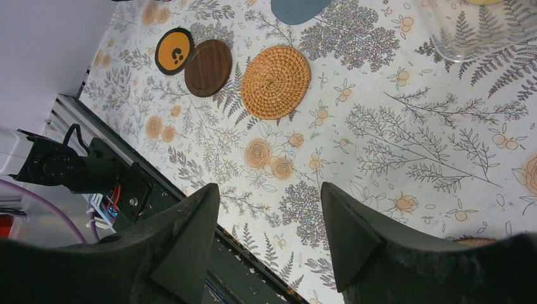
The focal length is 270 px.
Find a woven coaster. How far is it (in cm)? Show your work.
Location: (275, 81)
Opposite edges: (253, 114), (296, 50)
Apparent size = √((296 − 253)² + (114 − 50)²) = 77 px
Real size ≈ 9.8 cm
Depth = focal length × real size ÷ apparent size = 270 × 9.8 ÷ 77 = 34.4 cm
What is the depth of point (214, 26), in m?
0.425
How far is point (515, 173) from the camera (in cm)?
23.7
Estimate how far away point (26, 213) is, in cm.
64.8
